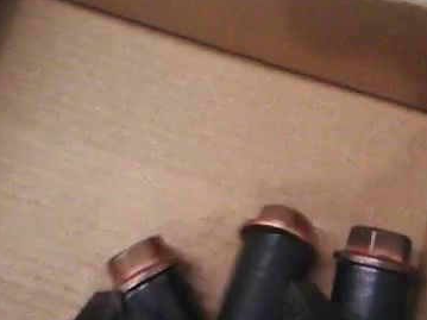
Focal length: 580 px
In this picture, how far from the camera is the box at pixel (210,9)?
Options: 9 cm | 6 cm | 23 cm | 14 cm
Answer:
14 cm
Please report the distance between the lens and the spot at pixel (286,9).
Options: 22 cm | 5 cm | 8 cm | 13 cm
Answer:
13 cm
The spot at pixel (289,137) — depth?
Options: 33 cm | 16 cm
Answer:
16 cm
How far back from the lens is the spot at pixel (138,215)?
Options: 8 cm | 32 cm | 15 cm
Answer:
15 cm
